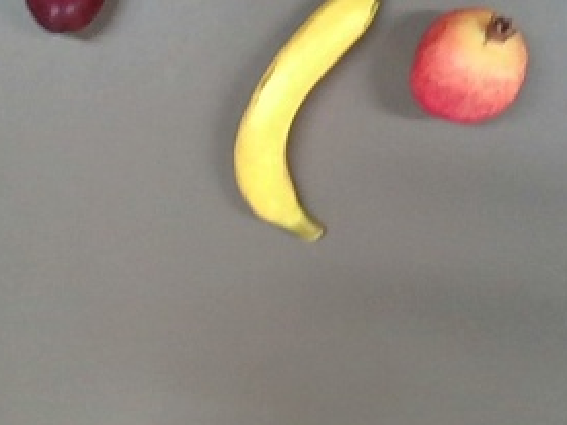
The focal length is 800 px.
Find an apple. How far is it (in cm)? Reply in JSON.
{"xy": [469, 62], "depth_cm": 52.2}
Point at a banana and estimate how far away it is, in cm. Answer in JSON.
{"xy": [346, 13], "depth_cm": 55.7}
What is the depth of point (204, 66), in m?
0.604
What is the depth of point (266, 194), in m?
0.588
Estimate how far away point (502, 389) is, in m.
0.643
